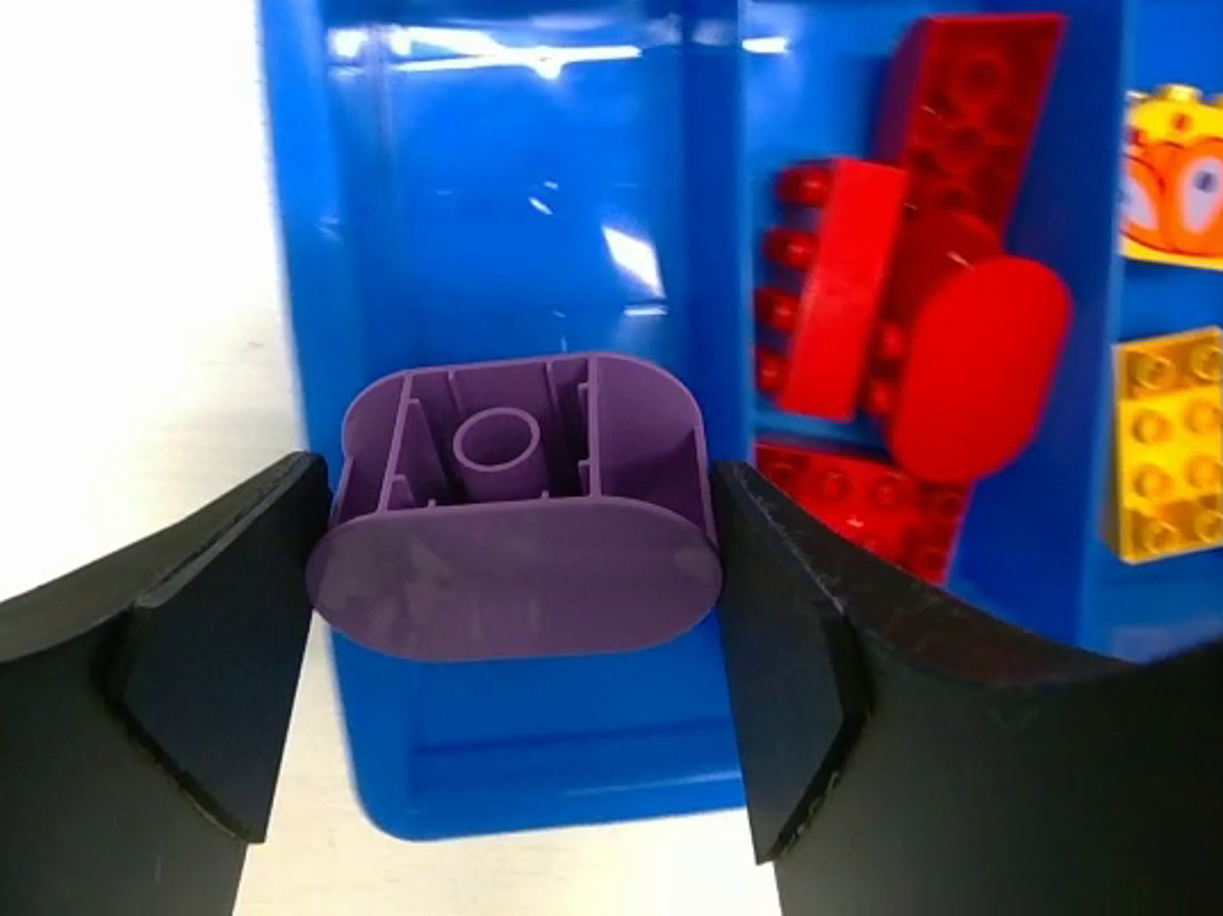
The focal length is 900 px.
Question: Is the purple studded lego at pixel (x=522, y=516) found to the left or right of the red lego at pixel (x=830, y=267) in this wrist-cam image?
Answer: left

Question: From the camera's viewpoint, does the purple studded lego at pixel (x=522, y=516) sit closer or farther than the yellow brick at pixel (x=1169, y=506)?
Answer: closer

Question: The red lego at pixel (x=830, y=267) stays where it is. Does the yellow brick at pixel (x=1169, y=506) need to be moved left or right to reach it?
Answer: left

